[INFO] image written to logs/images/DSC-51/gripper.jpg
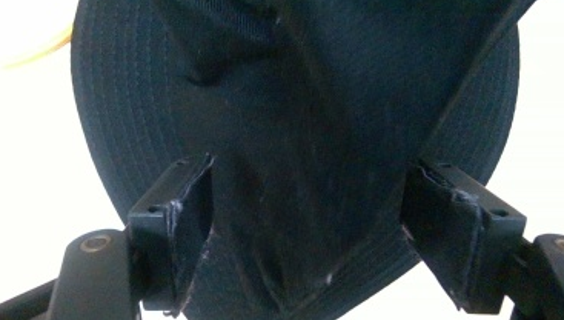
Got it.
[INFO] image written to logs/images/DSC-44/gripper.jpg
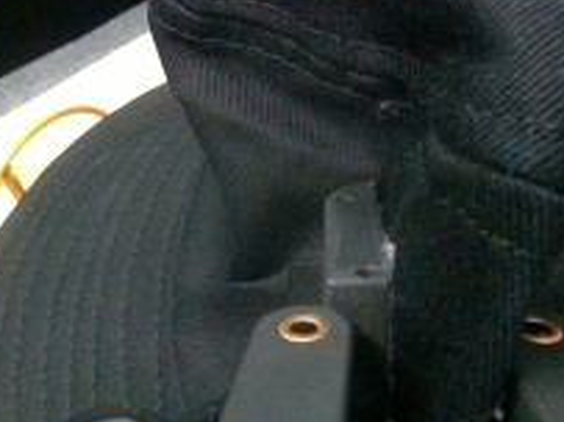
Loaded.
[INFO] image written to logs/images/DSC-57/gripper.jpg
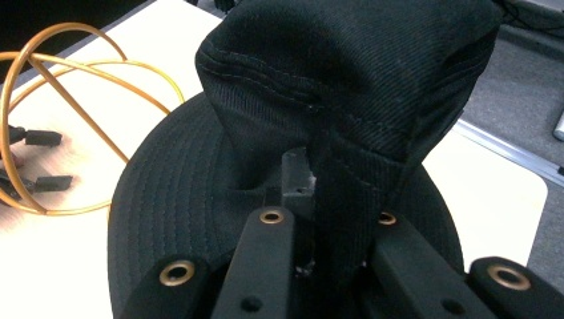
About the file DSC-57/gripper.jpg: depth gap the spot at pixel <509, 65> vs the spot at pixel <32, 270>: 111.6 cm
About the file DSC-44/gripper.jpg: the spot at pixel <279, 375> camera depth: 6.6 cm
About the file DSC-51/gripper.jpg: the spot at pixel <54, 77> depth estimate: 17.8 cm
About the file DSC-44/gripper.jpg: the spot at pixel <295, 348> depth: 7.0 cm
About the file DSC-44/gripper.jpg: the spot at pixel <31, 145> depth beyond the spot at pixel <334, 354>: 55.6 cm
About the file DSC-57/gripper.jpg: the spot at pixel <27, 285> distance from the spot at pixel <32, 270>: 1.7 cm
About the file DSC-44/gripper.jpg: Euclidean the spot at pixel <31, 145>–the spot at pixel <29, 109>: 6.1 cm
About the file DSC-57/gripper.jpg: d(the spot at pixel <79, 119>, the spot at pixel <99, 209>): 18.1 cm
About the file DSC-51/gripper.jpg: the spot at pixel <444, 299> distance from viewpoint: 19.0 cm
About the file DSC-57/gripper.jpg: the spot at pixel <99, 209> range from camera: 39.8 cm
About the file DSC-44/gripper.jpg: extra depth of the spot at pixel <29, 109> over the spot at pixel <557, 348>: 59.4 cm
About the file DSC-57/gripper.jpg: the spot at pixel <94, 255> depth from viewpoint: 36.7 cm
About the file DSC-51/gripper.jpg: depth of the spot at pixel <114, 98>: 16.5 cm
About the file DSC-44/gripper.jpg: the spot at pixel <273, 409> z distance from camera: 6.1 cm
